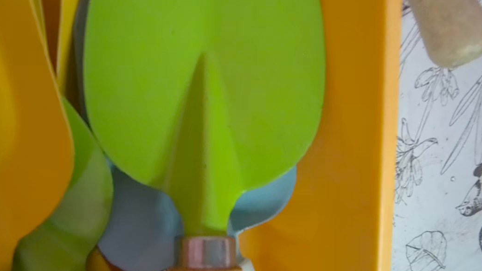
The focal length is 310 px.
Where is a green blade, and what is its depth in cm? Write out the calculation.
Pixel: (204, 31)
Opposite edges: (85, 61), (324, 61)
Size in pixels = 324 − 85 = 239 px
True size ≈ 6.6 cm
Depth = focal length × true size / size in pixels = 310 × 6.6 / 239 = 8.6 cm
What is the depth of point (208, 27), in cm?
8.6
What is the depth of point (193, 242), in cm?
7.8
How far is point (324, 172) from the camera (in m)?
0.100
